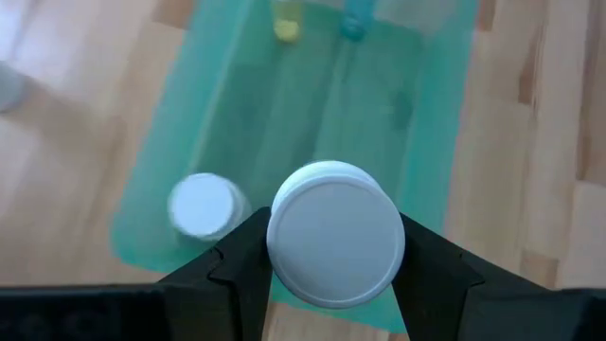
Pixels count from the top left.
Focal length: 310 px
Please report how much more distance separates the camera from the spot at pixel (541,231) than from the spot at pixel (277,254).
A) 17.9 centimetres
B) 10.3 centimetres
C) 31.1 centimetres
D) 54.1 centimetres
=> A)
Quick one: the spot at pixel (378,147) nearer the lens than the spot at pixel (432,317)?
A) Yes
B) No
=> B)
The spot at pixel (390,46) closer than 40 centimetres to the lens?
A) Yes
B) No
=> A)
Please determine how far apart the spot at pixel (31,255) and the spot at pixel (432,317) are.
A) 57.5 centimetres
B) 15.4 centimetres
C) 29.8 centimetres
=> C)
